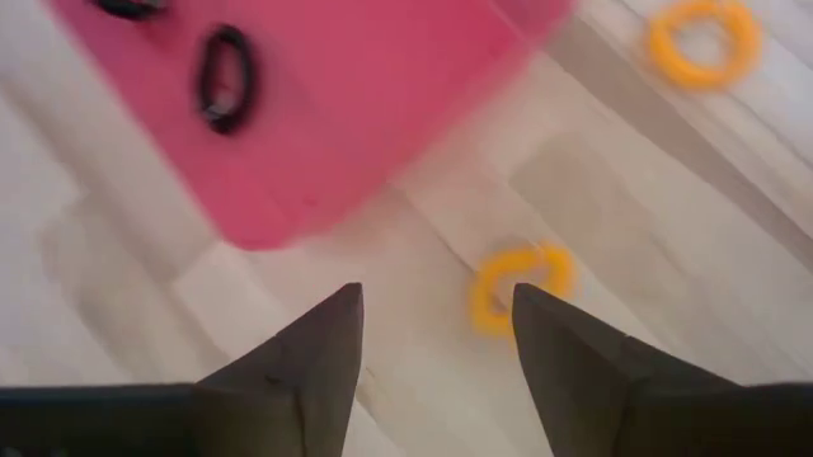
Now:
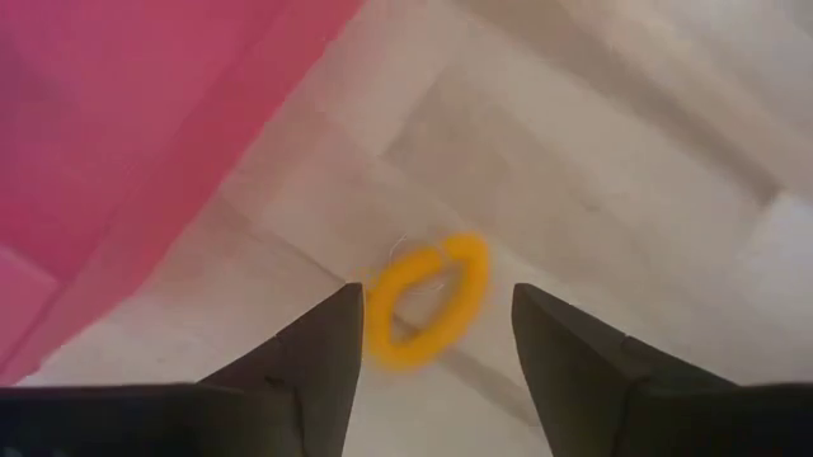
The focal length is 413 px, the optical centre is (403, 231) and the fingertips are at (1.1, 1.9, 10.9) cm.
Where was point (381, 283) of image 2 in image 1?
[485, 267]
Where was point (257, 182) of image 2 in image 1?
[421, 180]
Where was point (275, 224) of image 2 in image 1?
[425, 209]
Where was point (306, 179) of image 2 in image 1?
[452, 184]
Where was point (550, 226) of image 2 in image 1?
[624, 257]
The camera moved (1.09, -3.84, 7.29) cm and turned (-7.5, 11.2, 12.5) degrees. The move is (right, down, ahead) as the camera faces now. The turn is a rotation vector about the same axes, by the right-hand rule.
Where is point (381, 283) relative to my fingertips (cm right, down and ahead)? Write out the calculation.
In image 1: (485, 267)
Lens distortion: small
With the camera's turn undone = (485, 267) rotated by (7.5, -11.2, -12.5) degrees = (404, 203)
Parallax in y = 203 − 283 = -80 px
Pixels from centre = 203 − 231 = -28 px
Depth = (focal length × move down − pixels from centre × move ahead) ÷ parallax = (413 × (-3.84) − (-28) × 7.29) ÷ (-80) = (-1585.92 − (-204.12)) ÷ (-80) = -1381.8 ÷ (-80) = 17.3 cm
Right of the camera = (x − centre x) × depth ÷ focal length = (381 − 403) × 17.3 ÷ 413 = -0.9 cm
Down from the camera = (y − centre y) × depth ÷ focal length = (283 − 231) × 17.3 ÷ 413 = 2.2 cm
Offset = (right, down, depth) − fingertips = (-0.9, 2.2, 17.3) − (1.1, 1.9, 10.9) = (-2.0, 0.3, 6.4) cm
Between the fingers? no
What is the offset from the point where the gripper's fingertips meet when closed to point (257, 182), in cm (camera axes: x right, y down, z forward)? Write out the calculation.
In image 1: (421, 180)
Lens distortion: small
With the camera's turn undone = (421, 180) rotated by (7.5, -11.2, -12.5) degrees = (322, 129)
Parallax in x = 322 − 257 = 65 px
Pixels from centre = 322 − 403 = -81 px
Depth = (focal length × move right − pixels from centre × move ahead) ÷ parallax = (413 × 1.09 − (-81) × 7.29) ÷ 65 = (450.17 − (-590.49)) ÷ 65 = 1040.66 ÷ 65 = 16.0 cm
Right of the camera = (x − centre x) × depth ÷ focal length = (257 − 403) × 16.0 ÷ 413 = -5.7 cm
Down from the camera = (y − centre y) × depth ÷ focal length = (182 − 231) × 16.0 ÷ 413 = -1.9 cm
Offset = (right, down, depth) − fingertips = (-5.7, -1.9, 16.0) − (1.1, 1.9, 10.9) = (-6.8, -3.8, 5.1) cm
Between the fingers? no
